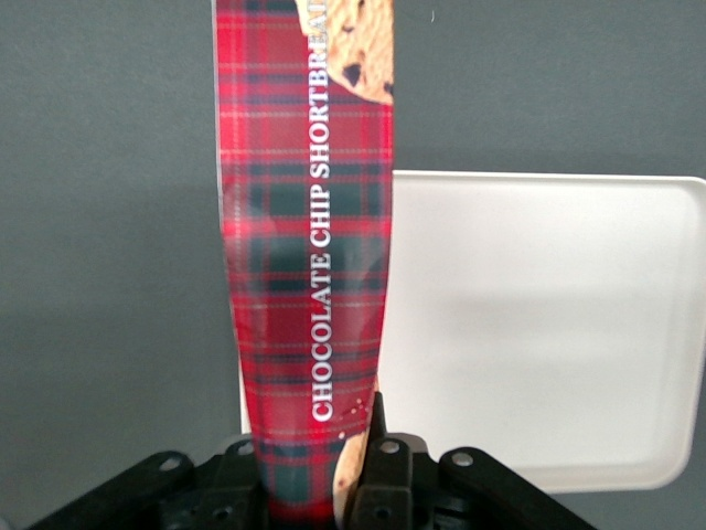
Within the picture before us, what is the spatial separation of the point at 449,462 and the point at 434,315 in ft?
0.801

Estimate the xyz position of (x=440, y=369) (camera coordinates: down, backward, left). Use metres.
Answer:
(0.082, -0.357, -0.070)

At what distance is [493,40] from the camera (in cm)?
31.4

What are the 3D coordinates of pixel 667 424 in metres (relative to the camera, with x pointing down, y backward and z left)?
(0.137, -0.379, -0.278)

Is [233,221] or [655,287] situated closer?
[233,221]

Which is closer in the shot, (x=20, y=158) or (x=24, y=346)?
(x=20, y=158)

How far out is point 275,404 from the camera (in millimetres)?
107

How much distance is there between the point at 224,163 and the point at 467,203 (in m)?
0.262

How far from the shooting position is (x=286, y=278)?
4.11 inches

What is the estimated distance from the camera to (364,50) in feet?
0.336

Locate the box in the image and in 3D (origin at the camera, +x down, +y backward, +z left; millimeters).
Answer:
(303, 277), at (2, -105, 13)

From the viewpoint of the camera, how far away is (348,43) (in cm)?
10.2

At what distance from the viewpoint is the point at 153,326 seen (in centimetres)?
33.3

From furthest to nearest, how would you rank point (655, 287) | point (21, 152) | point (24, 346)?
point (655, 287) > point (24, 346) > point (21, 152)

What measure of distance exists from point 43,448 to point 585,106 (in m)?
0.506

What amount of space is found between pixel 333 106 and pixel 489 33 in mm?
270

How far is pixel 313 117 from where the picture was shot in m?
0.102

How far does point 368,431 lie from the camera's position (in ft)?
0.410
